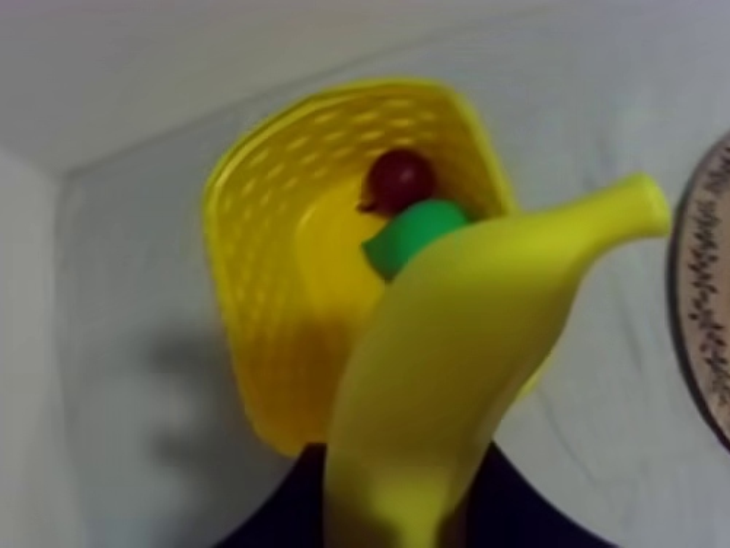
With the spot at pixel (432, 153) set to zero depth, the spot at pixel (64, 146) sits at 10.1 centimetres.
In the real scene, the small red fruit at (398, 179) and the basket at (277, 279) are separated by 11.4 centimetres, point to point.
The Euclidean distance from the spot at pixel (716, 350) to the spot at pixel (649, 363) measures 5.5 centimetres.
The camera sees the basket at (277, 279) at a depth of 40.8 centimetres.
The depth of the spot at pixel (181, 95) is 49.2 centimetres.
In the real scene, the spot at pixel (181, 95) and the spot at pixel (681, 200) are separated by 44.7 centimetres, point to point.
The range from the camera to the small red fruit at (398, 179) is 41.3 centimetres.
